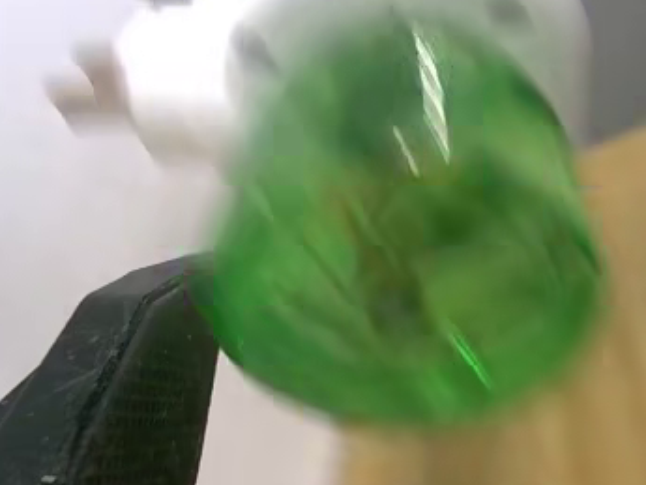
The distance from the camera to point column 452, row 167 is 0.08 metres.
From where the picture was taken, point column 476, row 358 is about 0.09 metres away.
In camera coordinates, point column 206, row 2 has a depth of 0.12 metres.
